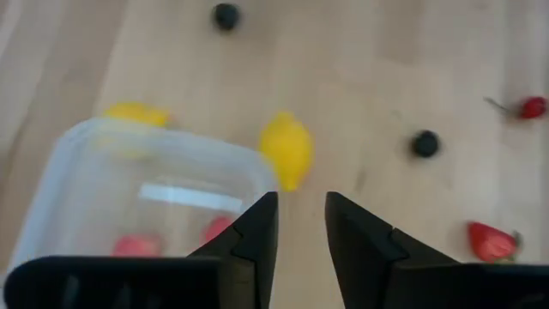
| sideways and up-down fingertip shift to the red strawberry at (x=494, y=245) | 6.8 inches to the right, 3.7 inches down. |
| the container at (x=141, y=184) distance from fingertips | 6.4 inches. |
| the red strawberry at (x=494, y=245) approach depth from the fingertips | 3.8 inches. |
